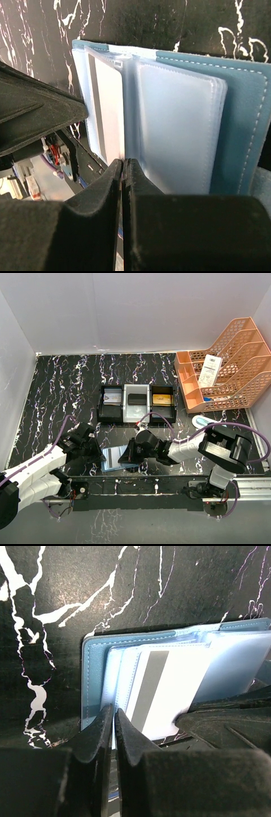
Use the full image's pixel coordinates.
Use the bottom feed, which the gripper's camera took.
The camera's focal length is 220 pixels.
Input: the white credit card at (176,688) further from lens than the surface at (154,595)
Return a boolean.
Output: True
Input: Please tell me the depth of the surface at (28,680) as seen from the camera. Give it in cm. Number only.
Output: 11.2
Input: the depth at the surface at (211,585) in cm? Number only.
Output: 14.0
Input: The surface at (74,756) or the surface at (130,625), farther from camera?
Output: surface at (130,625)
